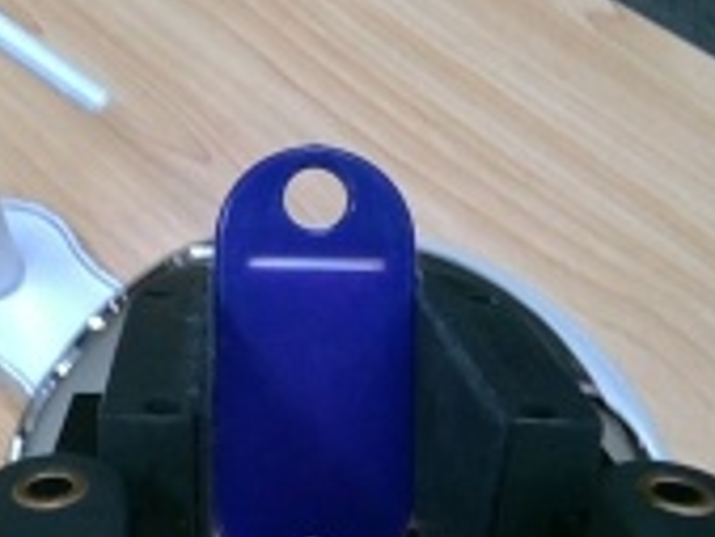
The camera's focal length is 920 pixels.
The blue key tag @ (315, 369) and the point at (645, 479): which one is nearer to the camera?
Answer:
point at (645, 479)
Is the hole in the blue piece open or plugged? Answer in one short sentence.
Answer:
The hole is open.
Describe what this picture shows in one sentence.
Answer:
A flat blue tag with a rounded end and a round hole sits between dark gripper parts, above a surface with a light wood grain.
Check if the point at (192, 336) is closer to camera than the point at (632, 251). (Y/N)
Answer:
Y
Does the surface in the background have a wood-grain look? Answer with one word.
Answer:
Yes
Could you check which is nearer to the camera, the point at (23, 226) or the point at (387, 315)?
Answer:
point at (387, 315)
